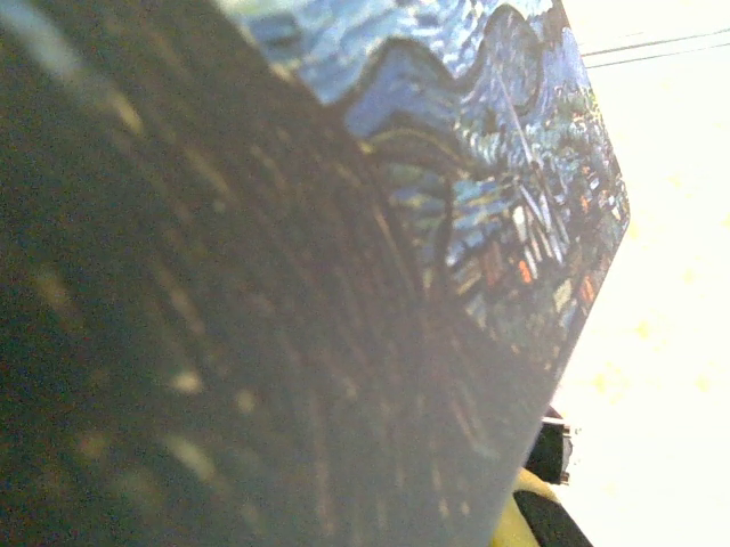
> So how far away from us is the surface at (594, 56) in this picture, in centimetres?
66.0 cm.
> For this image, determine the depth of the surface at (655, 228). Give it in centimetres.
Depth: 63.2 cm.
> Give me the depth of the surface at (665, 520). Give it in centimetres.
Roughly 58.1 cm.
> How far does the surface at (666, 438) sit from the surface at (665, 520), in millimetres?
104 mm
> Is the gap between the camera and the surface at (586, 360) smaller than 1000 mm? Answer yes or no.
Yes
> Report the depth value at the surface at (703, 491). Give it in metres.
That's 0.574 m.
